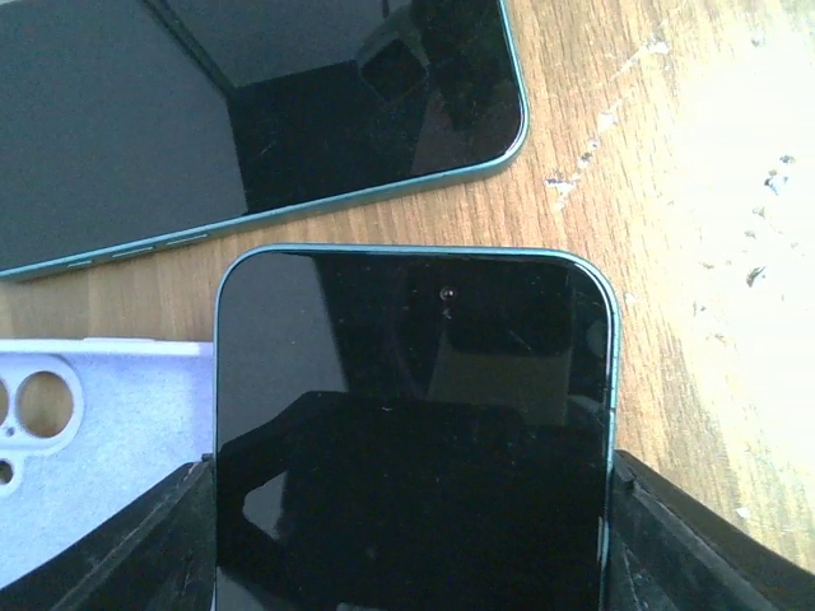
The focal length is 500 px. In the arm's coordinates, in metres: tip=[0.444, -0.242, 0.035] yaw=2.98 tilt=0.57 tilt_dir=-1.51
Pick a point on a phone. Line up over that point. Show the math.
Phone: pixel (417, 397)
Where the gripper would land: (409, 489)
Gap right in the image ≈ 0.003 m
Gap up in the image ≈ 0.018 m
Image right, in the arm's axes = (cos(yaw), sin(yaw)) = (cos(2.98), sin(2.98)) = (-0.987, 0.161)
Image up, in the arm's axes = (-sin(yaw), cos(yaw)) = (-0.161, -0.987)
Move = gap right · image right + gap up · image up = 0.003 · (-0.987, 0.161) + 0.018 · (-0.161, -0.987) = (-0.006, -0.017) m
Target = tip + move = (0.444, -0.242) + (-0.006, -0.017) = (0.438, -0.259) m
Distance to move = √((-0.006)² + (-0.017)²) = 0.018 m
Already lined up (within 0.02 m)? 0.018 < 0.02, so yes
